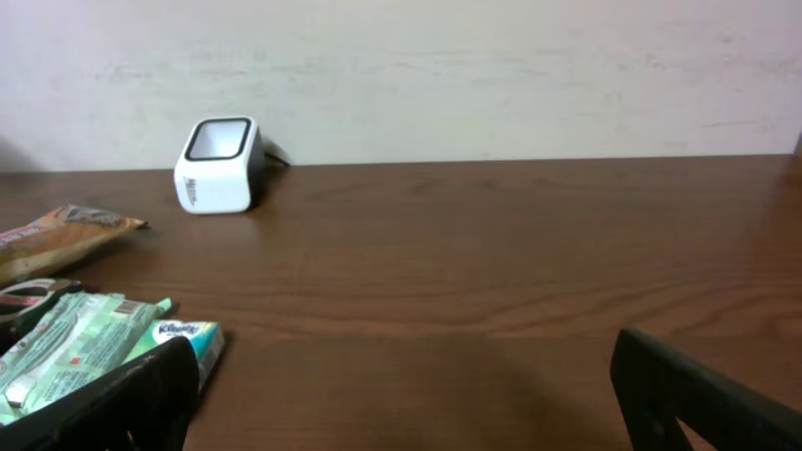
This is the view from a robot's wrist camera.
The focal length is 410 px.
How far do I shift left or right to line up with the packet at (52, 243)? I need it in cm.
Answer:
32.5 cm left
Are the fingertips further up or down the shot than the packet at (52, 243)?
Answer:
down
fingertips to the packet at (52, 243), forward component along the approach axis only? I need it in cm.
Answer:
26.0 cm
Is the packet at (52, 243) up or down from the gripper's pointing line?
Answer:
down
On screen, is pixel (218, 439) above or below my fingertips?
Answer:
below
